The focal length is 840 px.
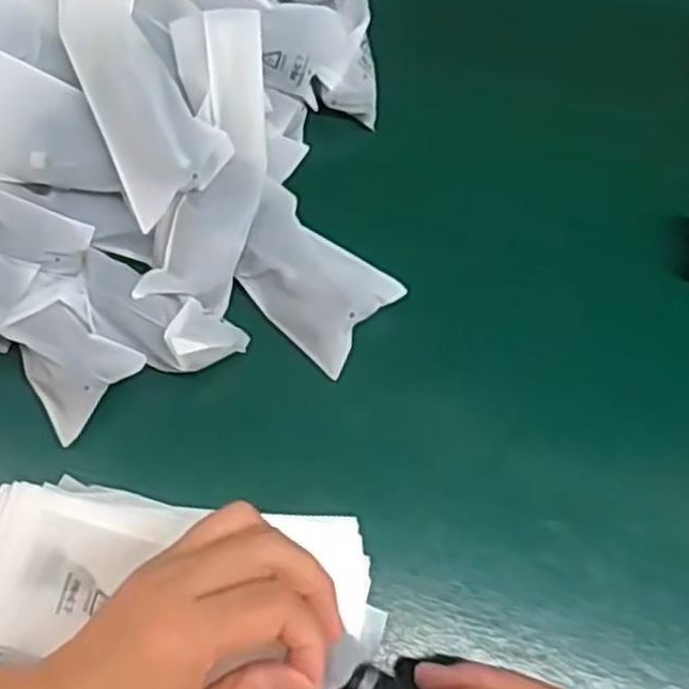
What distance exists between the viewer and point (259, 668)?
12.79 inches

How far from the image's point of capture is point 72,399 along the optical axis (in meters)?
0.39

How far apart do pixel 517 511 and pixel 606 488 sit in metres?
0.04

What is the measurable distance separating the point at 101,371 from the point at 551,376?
22.7 cm

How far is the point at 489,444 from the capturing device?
17.11 inches

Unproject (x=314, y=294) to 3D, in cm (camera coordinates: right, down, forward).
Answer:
(-1.7, -2.5, 41.1)

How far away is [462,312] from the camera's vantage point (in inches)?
17.95

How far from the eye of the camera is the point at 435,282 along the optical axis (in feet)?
1.51

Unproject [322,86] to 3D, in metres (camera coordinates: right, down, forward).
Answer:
(-0.014, -0.141, 0.449)

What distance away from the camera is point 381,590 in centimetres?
40.5

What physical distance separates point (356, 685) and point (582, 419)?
178 mm

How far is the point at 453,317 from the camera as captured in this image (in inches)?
17.91

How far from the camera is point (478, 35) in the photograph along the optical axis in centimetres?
51.3

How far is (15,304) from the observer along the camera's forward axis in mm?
389

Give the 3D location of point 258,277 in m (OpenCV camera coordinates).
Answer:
(-0.046, -0.035, 0.427)
